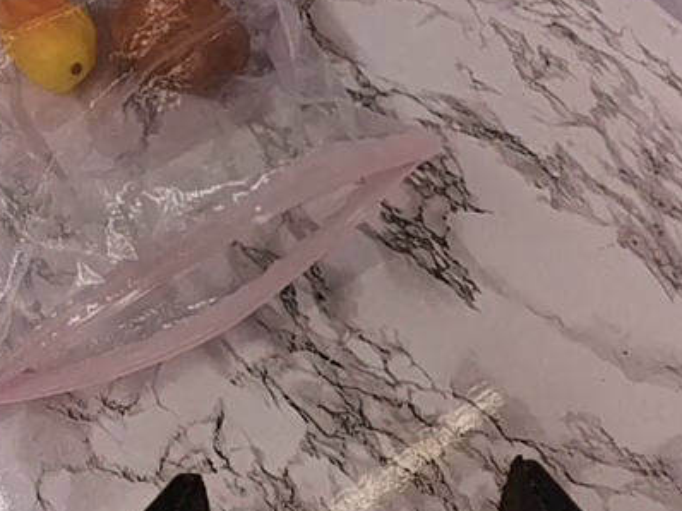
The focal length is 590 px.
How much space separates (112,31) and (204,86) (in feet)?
0.231

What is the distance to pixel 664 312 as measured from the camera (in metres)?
0.296

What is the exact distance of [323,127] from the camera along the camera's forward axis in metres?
0.338

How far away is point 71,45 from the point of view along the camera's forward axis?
311 mm

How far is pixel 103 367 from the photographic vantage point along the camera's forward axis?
26.3 cm

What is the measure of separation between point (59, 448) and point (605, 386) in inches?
10.62

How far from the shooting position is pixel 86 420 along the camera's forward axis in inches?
10.11

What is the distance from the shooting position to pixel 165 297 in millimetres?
287

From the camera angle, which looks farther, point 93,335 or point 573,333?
point 573,333

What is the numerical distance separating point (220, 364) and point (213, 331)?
22 millimetres

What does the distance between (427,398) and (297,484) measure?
0.072 m

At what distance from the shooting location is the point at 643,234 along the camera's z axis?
31.8 cm

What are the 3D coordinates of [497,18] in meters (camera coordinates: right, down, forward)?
(0.114, -0.170, 0.392)

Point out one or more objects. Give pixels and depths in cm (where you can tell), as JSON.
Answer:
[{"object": "bag", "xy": [153, 234]}, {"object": "table", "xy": [633, 191], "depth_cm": 33.1}]

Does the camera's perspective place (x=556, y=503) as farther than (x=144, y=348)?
No

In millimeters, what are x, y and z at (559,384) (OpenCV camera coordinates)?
(108, 66, 277)

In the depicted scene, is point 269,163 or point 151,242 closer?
point 151,242

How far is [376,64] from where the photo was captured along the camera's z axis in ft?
1.191
